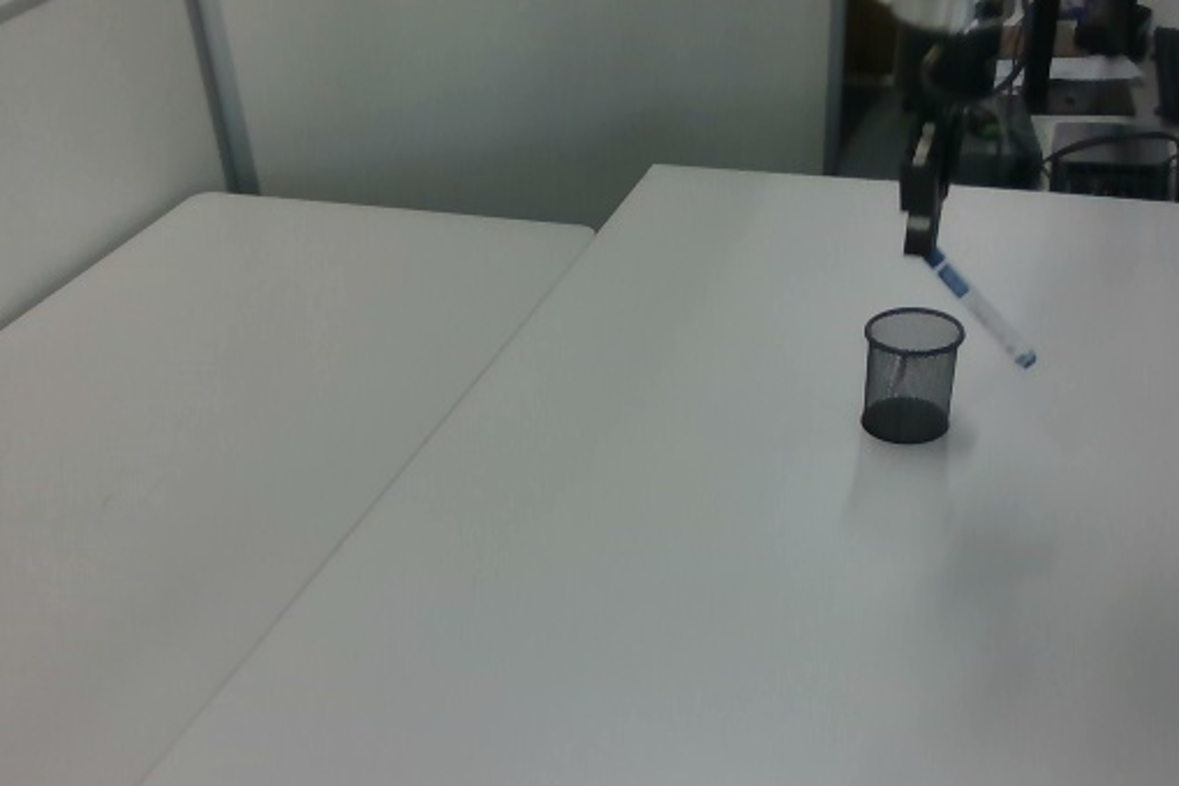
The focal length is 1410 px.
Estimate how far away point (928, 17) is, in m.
0.99
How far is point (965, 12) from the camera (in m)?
0.98
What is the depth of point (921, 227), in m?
1.10
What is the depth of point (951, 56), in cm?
100.9
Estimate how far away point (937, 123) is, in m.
1.04
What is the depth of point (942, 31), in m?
1.01
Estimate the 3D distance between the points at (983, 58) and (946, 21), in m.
0.04
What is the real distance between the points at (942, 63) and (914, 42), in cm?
2.5
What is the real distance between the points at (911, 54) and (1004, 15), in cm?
6.7
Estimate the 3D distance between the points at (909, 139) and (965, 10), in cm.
11.0
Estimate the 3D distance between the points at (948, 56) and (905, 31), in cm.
4.7
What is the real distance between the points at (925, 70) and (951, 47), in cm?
2.4
